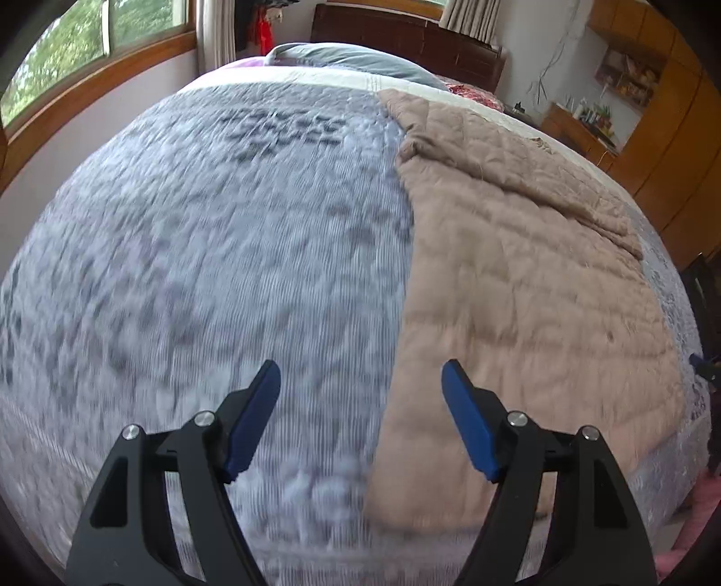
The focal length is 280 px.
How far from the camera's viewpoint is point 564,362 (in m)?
0.166

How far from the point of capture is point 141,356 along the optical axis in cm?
13.7

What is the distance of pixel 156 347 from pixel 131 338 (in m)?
0.024

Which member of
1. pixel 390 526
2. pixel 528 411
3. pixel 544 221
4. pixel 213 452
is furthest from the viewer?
pixel 544 221

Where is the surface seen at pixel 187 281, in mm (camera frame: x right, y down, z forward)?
(-124, -11, 170)

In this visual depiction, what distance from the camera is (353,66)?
688 mm

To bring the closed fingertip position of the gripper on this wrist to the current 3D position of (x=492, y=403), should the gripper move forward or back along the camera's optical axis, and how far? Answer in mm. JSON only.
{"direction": "back", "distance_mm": 51}

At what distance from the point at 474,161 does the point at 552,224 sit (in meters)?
0.118

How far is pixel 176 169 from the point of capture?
0.761 feet

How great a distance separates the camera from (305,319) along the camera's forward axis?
6.78 inches

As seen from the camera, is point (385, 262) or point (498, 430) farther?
point (385, 262)

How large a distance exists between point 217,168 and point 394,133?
23.4cm

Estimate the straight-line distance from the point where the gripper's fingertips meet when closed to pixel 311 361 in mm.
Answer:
42

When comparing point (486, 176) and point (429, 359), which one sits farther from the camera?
point (486, 176)

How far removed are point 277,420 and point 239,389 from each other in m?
0.029

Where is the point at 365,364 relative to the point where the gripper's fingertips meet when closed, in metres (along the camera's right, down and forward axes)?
(0.003, 0.006, 0.035)

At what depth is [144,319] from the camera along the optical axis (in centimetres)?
14.9

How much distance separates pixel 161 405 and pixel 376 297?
16.1 cm

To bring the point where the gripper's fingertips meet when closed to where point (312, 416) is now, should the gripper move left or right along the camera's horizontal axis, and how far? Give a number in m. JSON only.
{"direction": "left", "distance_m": 0.027}

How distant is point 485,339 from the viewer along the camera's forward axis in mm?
161

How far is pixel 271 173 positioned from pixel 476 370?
0.799ft

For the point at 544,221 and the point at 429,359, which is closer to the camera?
the point at 429,359

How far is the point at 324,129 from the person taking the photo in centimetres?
30.6

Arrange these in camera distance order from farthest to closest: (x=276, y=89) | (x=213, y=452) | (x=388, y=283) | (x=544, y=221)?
(x=276, y=89)
(x=544, y=221)
(x=388, y=283)
(x=213, y=452)

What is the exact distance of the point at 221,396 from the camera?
0.140 meters

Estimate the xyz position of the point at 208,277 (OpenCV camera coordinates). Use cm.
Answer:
(-10.8, -1.3, 17.5)

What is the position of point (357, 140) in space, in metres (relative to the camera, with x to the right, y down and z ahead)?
(-0.005, -0.192, 0.301)
